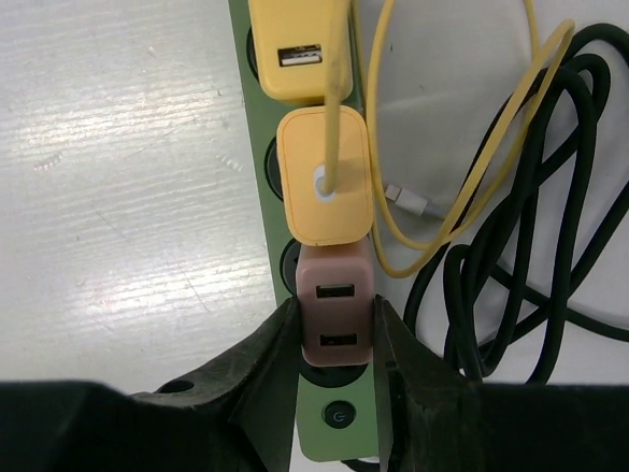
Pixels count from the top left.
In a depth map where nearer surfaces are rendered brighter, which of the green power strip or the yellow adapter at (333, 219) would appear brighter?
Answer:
The yellow adapter.
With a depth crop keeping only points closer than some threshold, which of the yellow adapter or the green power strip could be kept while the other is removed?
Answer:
The yellow adapter.
